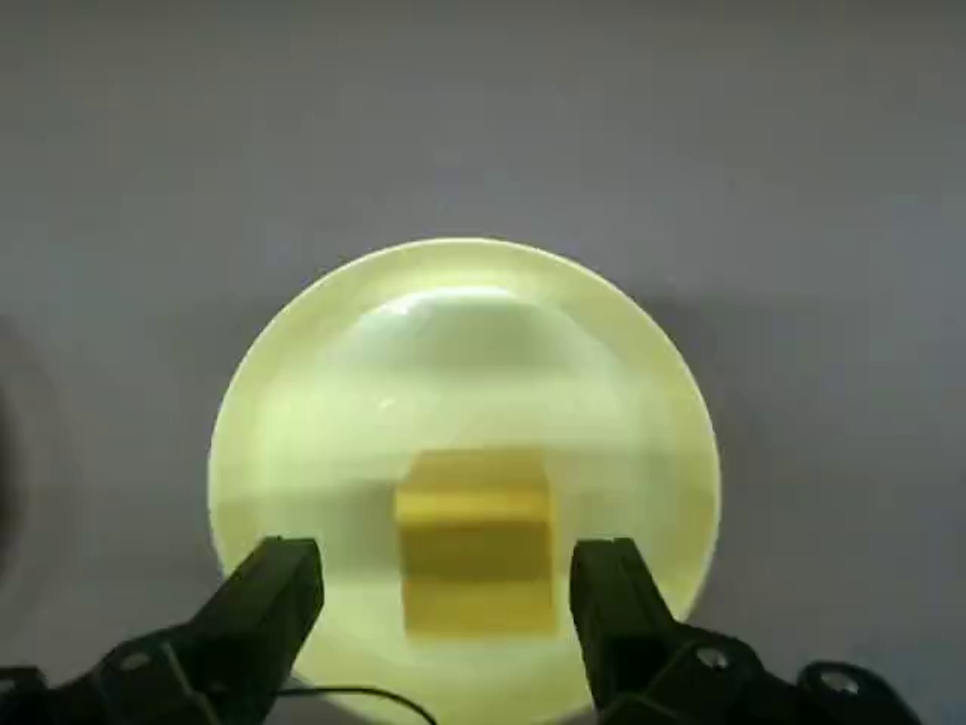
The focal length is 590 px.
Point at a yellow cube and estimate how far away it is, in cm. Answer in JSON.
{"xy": [473, 541], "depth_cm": 17.4}
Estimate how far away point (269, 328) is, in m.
0.209
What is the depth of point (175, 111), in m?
0.217
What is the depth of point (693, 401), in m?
0.211
